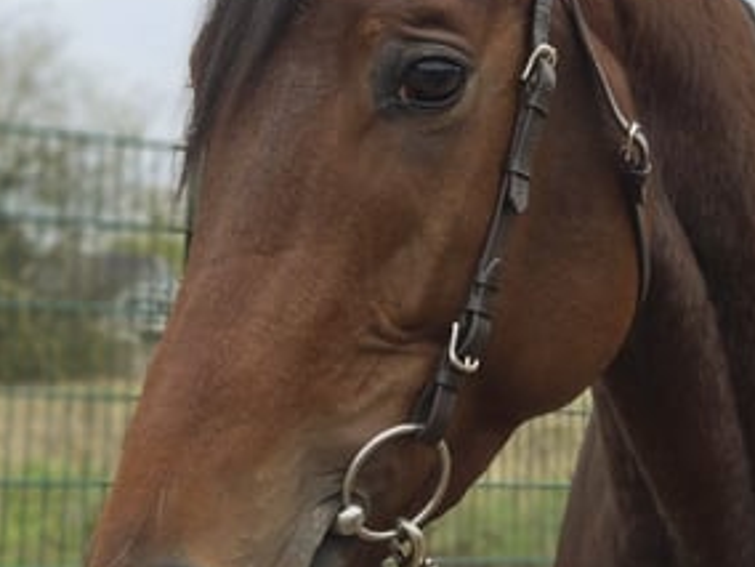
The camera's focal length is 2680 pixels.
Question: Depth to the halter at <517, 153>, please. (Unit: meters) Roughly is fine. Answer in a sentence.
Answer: The camera is separated from the halter at <517, 153> by 1.5 m.

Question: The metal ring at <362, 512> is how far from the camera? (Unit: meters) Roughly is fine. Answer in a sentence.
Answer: Seen from the camera, the metal ring at <362, 512> lies at a depth of 1.4 m.

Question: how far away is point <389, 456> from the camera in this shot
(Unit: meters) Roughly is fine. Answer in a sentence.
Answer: The distance between the lens and point <389, 456> is 1.5 m.

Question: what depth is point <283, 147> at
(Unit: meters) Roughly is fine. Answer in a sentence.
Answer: In camera coordinates, point <283, 147> has a depth of 1.4 m.

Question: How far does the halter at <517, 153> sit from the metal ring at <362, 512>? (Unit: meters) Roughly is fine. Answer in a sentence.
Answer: The metal ring at <362, 512> and the halter at <517, 153> are 0.2 m apart.

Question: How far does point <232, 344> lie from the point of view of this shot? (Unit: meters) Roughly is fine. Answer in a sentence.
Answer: The estimated depth of point <232, 344> from the camera is 1.4 m.

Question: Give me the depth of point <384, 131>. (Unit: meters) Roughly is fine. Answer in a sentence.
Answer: Seen from the camera, point <384, 131> lies at a depth of 1.5 m.

